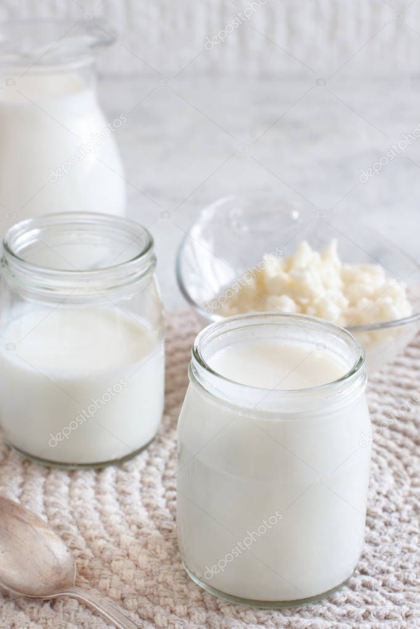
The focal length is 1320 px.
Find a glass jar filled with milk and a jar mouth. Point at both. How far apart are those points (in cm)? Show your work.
Glass jar filled with milk: pixel (273, 460), depth ≈ 45.0 cm
Jar mouth: pixel (275, 321), depth ≈ 49.3 cm
Gap across the image ≈ 4.8 cm
Depth gap = 49.3 - 45.0 = 4.3 cm
Distance = √(gap across the image² + depth gap²) = √(4.8² + 4.3²) = 6.4 cm
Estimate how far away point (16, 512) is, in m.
0.49
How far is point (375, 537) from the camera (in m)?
0.52
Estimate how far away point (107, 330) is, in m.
0.55
